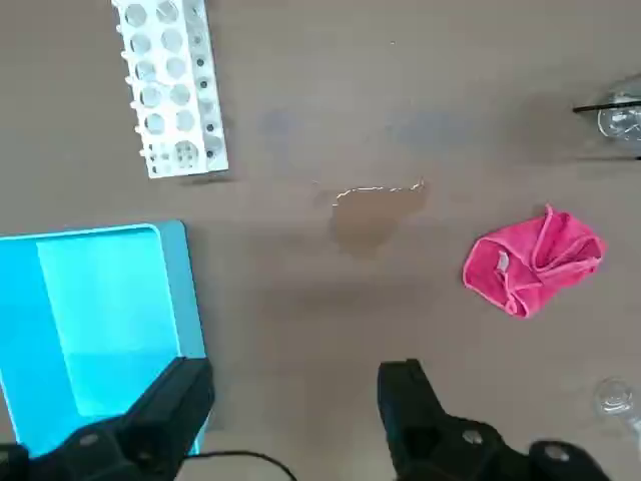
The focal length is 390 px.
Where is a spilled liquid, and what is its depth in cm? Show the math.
Location: (376, 210)
Endpoints: (376, 187), (382, 243)
Size in the image = √((382 − 376)² + (243 − 187)²) = 56 px
Real size ≈ 7.9 cm
Distance = focal length × real size / size in the image = 390 × 7.9 / 56 = 55.0 cm
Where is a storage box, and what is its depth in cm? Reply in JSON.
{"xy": [95, 321], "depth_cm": 58.4}
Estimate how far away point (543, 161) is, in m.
0.526
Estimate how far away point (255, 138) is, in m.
0.526
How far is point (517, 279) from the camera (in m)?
0.542
